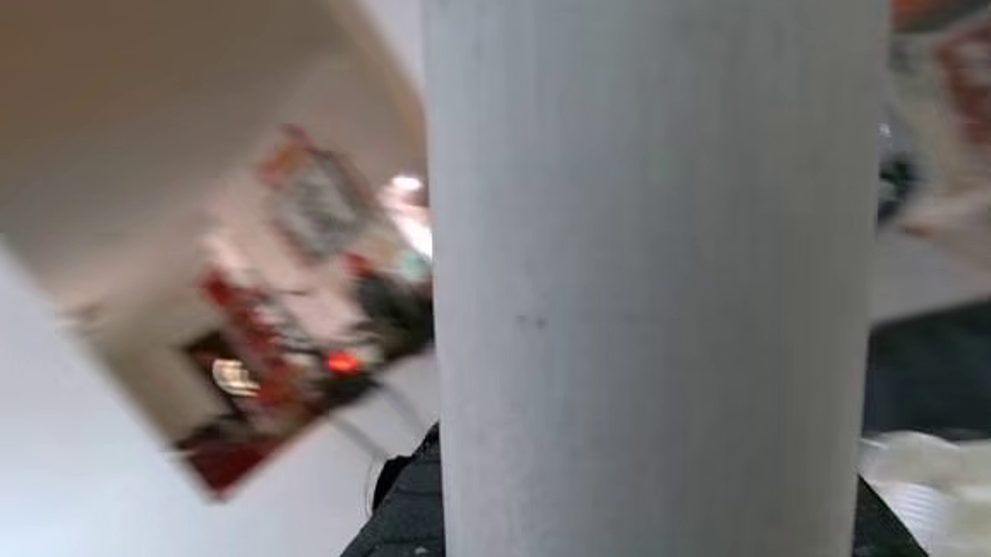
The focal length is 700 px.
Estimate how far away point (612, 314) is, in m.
0.05
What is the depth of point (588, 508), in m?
0.05
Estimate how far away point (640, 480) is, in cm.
5.3
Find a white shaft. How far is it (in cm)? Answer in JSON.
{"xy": [654, 125], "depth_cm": 5.3}
